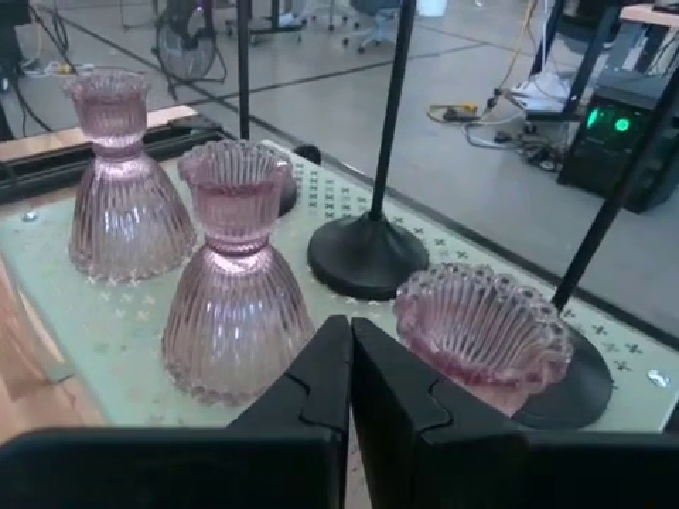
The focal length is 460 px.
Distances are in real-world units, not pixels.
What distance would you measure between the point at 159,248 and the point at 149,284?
0.019 m

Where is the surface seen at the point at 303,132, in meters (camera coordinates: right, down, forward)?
(-0.228, -0.760, 2.870)

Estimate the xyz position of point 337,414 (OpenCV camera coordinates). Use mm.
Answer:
(0, 22, 62)

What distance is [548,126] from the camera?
3086 millimetres

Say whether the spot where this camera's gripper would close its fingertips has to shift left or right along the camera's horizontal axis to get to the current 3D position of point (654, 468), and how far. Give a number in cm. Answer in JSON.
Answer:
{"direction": "right", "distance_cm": 2.2}

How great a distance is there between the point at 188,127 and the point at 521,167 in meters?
2.474

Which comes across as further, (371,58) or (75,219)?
(371,58)

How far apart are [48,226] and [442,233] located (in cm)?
23.9

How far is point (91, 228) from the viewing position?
222 millimetres

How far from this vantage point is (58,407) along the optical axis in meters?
0.313

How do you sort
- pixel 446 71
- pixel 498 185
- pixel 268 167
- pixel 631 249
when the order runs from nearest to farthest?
pixel 268 167 < pixel 631 249 < pixel 498 185 < pixel 446 71

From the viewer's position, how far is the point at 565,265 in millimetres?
2031

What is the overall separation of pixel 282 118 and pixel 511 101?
1630 millimetres

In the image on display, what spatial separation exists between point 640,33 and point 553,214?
3.890 ft

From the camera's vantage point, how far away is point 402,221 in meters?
0.308

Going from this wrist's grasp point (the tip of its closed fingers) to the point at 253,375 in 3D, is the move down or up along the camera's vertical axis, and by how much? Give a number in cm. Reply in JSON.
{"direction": "down", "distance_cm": 2.9}

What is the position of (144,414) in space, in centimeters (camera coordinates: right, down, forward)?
(-7.5, 6.2, 17.2)

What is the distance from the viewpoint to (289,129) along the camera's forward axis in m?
2.890

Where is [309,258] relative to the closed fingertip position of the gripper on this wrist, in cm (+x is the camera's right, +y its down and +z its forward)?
(-2.0, -1.7, 14.8)

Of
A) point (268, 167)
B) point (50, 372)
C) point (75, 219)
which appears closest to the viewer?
point (268, 167)

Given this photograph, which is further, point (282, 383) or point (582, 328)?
point (582, 328)

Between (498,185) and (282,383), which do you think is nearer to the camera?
(282,383)

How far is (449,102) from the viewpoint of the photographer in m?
3.511

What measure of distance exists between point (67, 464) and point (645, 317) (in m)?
2.158

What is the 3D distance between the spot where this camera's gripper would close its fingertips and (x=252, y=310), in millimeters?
76

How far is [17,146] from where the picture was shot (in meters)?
0.607

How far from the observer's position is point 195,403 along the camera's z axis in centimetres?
17.9
